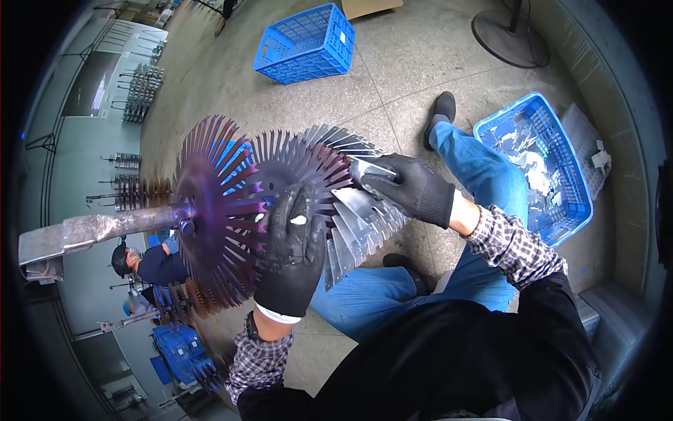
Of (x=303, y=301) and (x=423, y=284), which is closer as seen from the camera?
(x=303, y=301)

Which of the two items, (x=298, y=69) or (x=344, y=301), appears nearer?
(x=344, y=301)

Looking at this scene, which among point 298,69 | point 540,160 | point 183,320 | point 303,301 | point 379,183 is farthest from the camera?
point 298,69

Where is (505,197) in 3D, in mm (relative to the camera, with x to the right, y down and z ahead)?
(343, -35, 370)

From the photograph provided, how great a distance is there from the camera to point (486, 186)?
0.425m

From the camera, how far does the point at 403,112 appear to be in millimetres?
843

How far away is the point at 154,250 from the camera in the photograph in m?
0.897

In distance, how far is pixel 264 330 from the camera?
9.81 inches

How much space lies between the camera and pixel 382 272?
75.3 cm

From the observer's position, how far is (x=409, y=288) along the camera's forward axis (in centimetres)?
72.6

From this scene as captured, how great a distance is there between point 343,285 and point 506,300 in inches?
18.84

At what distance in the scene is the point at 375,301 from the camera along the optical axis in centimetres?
61.2

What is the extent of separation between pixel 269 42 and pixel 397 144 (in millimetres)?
895

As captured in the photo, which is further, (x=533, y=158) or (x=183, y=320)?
(x=183, y=320)

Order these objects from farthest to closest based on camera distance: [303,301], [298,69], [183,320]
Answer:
[298,69] → [183,320] → [303,301]

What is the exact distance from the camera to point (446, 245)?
2.732ft

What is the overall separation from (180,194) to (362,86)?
0.940 metres

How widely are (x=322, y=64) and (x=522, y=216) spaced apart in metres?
0.978

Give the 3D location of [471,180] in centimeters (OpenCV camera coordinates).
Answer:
(32.9, -8.8, 49.3)

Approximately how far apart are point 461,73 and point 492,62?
16.6 centimetres

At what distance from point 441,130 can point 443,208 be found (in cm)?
52.2

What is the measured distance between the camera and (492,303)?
400 mm

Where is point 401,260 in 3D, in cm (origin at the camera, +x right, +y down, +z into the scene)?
(24.4, 20.7, 92.0)
